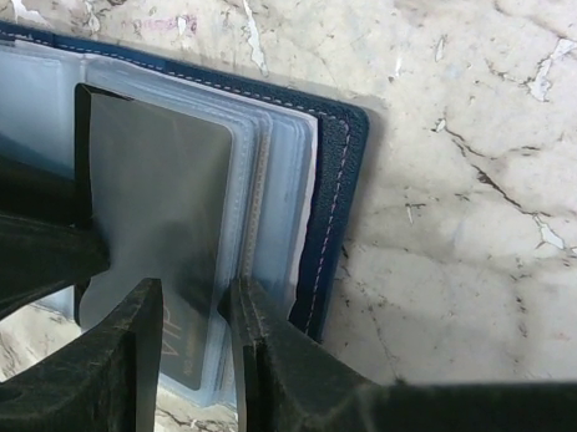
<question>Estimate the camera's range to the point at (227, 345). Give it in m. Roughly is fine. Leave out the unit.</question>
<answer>0.16</answer>
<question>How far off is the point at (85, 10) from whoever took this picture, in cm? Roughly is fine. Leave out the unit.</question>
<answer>16</answer>
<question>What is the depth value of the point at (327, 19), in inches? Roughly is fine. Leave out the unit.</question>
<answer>5</answer>
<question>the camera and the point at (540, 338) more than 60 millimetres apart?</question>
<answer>yes</answer>
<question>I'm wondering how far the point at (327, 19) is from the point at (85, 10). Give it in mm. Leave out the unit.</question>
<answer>79</answer>
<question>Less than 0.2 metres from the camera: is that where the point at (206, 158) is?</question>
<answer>yes</answer>
